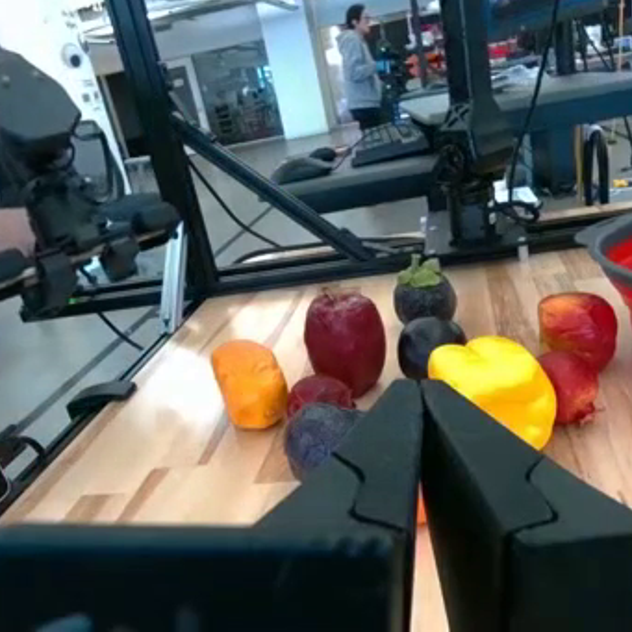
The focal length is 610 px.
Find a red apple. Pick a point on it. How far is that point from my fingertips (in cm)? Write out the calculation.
Where the fingertips would meet: pixel (424, 408), depth ≈ 10.9 cm
Red apple: pixel (577, 317), depth ≈ 43.6 cm
Forward = object depth - fingertip depth = 43.6 - 10.9 = 32.7 cm
Right of the fingertips ≈ 14.2 cm
Down from the fingertips ≈ -1.0 cm
Total distance = √(forward² + right² + down²) = √(32.7² + 14.2² + (-1.0)²) = 35.7 cm
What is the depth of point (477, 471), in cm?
7.2
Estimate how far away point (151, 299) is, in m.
0.806
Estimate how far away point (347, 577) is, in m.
0.036
